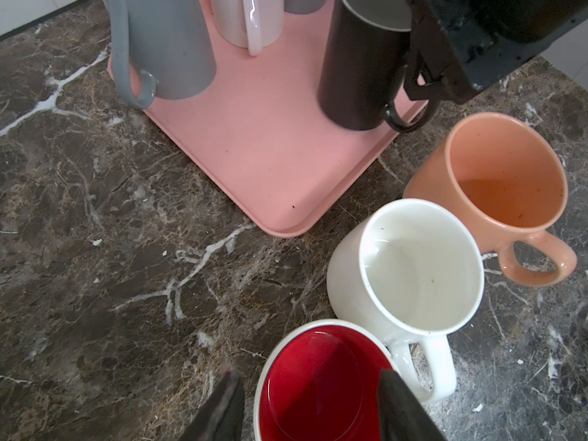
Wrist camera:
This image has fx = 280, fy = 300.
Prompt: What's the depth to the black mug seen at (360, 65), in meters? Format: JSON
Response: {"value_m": 0.234}

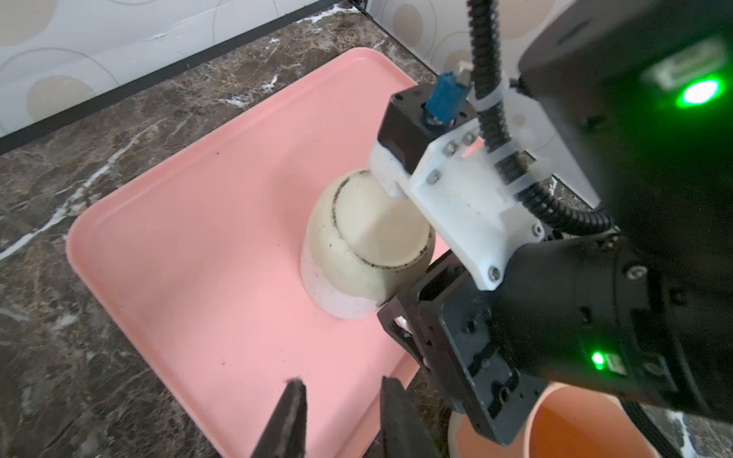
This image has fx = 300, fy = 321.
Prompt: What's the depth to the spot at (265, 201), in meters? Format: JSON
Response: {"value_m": 0.275}

